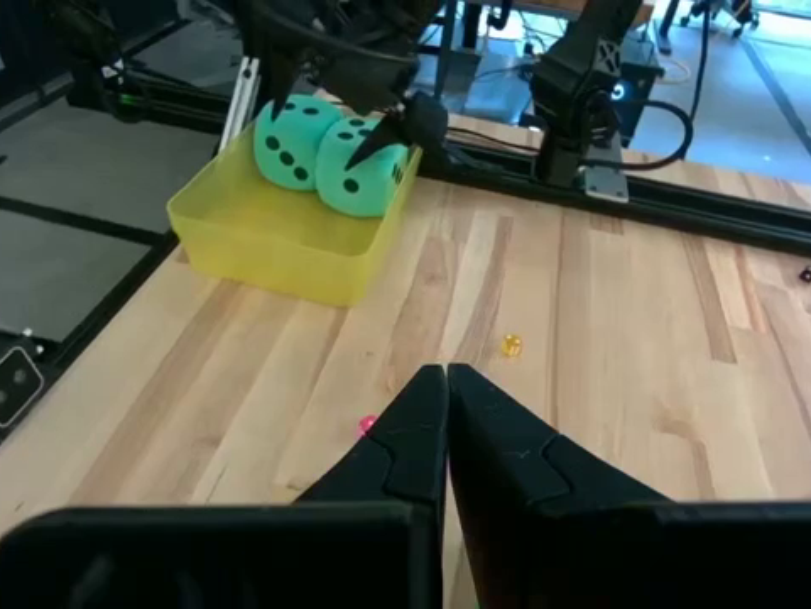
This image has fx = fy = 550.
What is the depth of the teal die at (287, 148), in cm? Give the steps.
Actual size: about 10.5 cm
Edge pixels: (274, 183), (308, 95)
Size in the image = sqrt((308 - 274)^2 + (183 - 95)^2) = 94 px
Distance = focal length * actual size / size in the image = 550 * 10.5 / 94 = 61.4 cm
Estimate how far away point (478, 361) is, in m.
0.470
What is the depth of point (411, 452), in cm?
6.9
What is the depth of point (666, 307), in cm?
54.1
